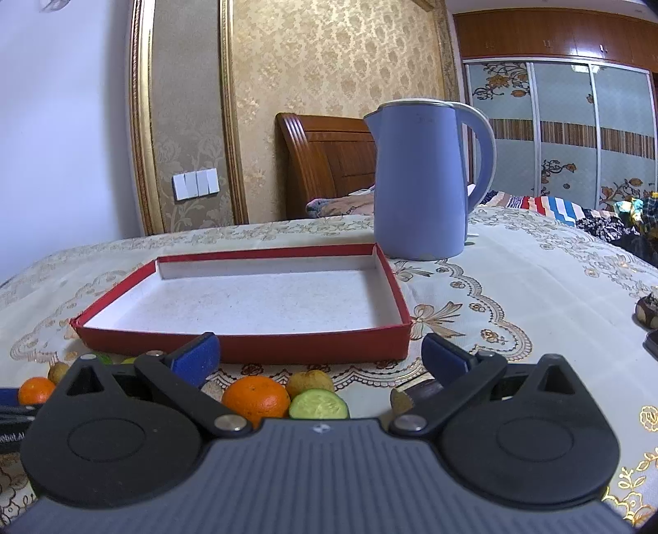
Operator: For this image, determine the depth of the point at x=124, y=220. Give it in millimetres. Return JSON.
Robot: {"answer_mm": 926}
Operator: For this image, determine the depth of the red tray at x=243, y=347. Give it in millimetres. Return JSON.
Robot: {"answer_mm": 221}
Operator: For this image, determine the depth of the point at x=438, y=90. Give it in millimetres. Return JSON.
Robot: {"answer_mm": 2337}
Operator: For this image, determine the depth of the point at x=483, y=35. Give it in millimetres. Return JSON.
Robot: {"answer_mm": 2500}
Operator: For this image, determine the depth of the point at x=135, y=41. Give it in millimetres. Return JSON.
Robot: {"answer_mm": 696}
Operator: For this image, determine the depth of the point at x=310, y=70. Give it in millimetres. Return JSON.
Robot: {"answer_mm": 1334}
Operator: Report the point-to-point distance between the point at x=483, y=35 and the red tray at x=243, y=347. Give it in millimetres. Return JSON.
Robot: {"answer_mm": 4053}
Operator: is the point at x=178, y=290 behind the point at x=533, y=109 depth-wise
Return JSON.
Robot: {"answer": false}
